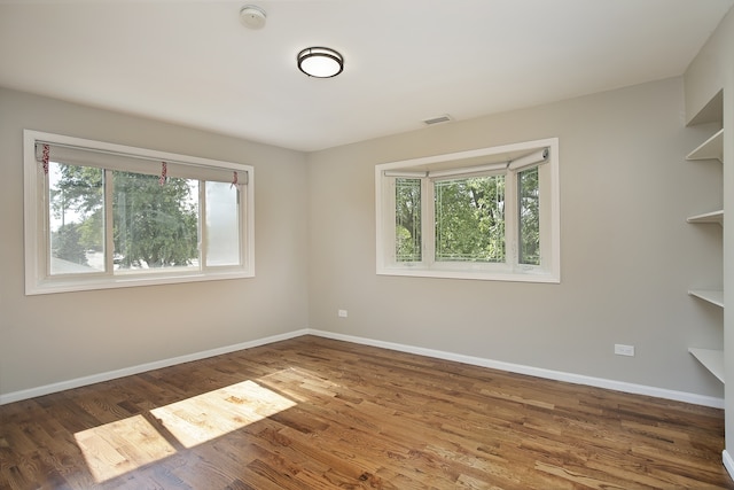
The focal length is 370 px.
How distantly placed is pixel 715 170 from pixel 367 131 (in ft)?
10.5

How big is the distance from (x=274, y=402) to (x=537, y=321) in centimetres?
253

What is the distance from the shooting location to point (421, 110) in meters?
3.75

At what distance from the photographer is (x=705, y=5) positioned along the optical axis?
2113 mm

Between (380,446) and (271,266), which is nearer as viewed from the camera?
(380,446)

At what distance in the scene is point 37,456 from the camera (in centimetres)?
229

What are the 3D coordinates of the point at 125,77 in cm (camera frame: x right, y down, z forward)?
(-188, -130, 290)

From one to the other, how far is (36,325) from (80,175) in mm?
1384

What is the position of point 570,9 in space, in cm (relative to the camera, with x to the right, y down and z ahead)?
(117, -136, 216)

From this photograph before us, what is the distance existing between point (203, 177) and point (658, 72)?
4.45m

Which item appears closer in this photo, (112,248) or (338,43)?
(338,43)

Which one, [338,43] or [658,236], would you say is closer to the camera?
[338,43]

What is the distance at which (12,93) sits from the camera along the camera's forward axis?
3.10 meters

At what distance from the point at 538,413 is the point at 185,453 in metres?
2.47

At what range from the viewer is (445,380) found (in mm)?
3529

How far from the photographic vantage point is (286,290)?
5195mm

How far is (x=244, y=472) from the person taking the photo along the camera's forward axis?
2.12m

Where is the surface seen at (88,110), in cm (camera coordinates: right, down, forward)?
(-260, -126, 350)

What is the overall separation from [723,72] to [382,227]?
3280 millimetres

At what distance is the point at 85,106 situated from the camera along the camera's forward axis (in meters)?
3.47

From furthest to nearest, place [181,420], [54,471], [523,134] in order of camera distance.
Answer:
[523,134]
[181,420]
[54,471]

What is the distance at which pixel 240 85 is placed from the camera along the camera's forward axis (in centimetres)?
309

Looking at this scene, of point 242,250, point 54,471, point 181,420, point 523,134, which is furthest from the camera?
point 242,250
